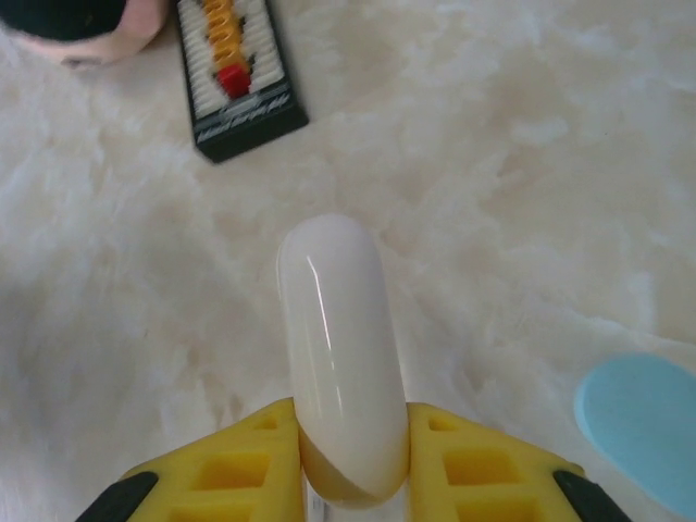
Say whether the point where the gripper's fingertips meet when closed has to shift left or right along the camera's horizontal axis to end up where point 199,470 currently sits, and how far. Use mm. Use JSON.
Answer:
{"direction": "left", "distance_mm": 23}

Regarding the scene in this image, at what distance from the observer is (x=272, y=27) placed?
0.849ft

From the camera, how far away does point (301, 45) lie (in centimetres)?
27.1

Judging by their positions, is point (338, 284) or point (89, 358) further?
point (89, 358)

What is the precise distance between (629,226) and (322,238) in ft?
0.535

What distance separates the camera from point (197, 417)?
21.7 cm

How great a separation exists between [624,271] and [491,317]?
0.059 m

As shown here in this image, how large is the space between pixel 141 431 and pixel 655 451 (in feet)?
0.748

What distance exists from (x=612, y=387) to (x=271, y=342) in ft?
0.489

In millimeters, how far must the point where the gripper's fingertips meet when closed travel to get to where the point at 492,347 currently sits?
112

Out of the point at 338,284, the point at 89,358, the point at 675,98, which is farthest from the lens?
the point at 89,358

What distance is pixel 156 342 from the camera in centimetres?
23.7

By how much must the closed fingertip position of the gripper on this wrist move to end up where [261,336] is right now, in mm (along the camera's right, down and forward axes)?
(-45, 1, 127)

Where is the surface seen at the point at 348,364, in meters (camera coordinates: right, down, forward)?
(0.000, 0.018, 0.077)

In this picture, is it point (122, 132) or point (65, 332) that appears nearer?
point (65, 332)

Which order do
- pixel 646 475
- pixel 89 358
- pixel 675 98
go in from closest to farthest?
pixel 646 475 < pixel 675 98 < pixel 89 358

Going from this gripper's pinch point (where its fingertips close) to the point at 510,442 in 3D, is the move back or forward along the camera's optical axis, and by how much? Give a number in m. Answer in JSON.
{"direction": "back", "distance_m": 0.022}

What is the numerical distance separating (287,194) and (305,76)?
0.261 ft

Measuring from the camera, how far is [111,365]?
0.793 ft

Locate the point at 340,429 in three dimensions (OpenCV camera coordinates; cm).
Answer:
(-0.1, 2.8, 7.4)

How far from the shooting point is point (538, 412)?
17.4cm

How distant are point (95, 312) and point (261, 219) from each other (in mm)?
119

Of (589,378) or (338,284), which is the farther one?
(589,378)

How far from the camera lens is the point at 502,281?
0.194m

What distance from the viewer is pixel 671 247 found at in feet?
0.583

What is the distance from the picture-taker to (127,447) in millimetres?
224

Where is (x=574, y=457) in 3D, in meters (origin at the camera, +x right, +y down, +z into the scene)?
(0.089, 0.075, 0.166)
